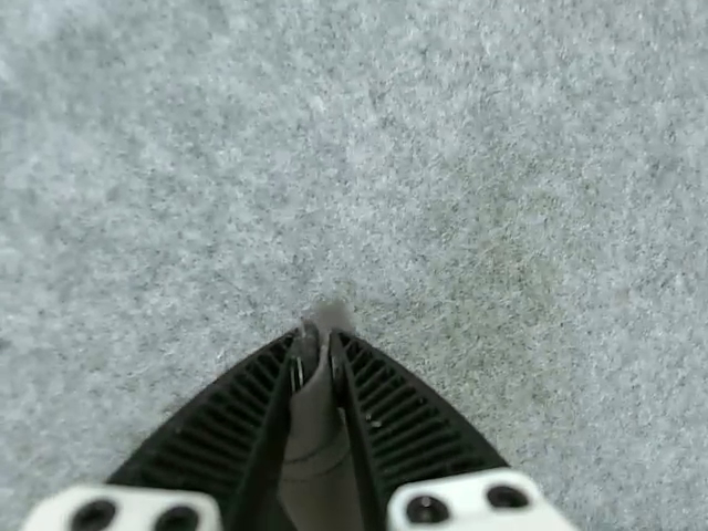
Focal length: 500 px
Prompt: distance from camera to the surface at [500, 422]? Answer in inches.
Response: around 8in

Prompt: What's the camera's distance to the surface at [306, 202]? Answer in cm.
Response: around 17cm

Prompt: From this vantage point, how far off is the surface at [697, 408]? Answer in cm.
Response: around 24cm

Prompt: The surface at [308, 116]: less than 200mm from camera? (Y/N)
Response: Y

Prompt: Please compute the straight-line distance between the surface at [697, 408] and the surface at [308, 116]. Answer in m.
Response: around 0.22m

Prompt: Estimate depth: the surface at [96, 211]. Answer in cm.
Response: around 15cm

